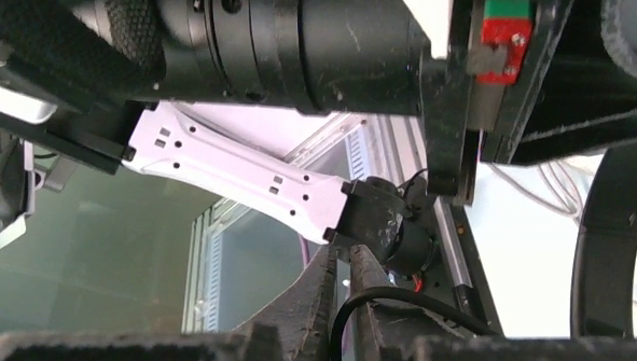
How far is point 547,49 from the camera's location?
82mm

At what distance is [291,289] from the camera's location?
104 millimetres

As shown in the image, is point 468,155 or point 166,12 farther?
point 468,155

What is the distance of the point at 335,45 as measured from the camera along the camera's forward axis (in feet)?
0.38

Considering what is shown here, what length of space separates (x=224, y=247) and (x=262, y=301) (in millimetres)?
196

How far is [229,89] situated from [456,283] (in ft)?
1.37

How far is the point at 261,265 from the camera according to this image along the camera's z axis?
78.2 cm

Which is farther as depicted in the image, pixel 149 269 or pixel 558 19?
pixel 149 269

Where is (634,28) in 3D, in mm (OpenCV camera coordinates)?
(72, -35, 103)

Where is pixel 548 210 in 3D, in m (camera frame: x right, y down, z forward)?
(0.229, 0.030, 0.447)

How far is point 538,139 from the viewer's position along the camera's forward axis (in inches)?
5.74

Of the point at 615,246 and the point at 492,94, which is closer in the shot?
the point at 492,94

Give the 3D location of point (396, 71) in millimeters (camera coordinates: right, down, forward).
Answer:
(19, -27, 115)

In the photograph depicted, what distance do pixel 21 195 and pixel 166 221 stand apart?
92.3 centimetres

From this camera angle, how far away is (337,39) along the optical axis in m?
0.12

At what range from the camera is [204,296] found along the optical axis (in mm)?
872

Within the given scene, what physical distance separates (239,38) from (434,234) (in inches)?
17.58

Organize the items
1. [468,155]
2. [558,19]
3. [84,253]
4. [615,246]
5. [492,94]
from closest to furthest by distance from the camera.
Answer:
[558,19], [492,94], [468,155], [615,246], [84,253]

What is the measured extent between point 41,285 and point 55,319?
162 millimetres

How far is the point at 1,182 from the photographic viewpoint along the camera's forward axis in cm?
57.8

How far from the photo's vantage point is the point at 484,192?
0.51m

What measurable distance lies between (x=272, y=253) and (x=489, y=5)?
72.2cm

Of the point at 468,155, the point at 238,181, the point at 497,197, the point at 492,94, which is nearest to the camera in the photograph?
the point at 492,94
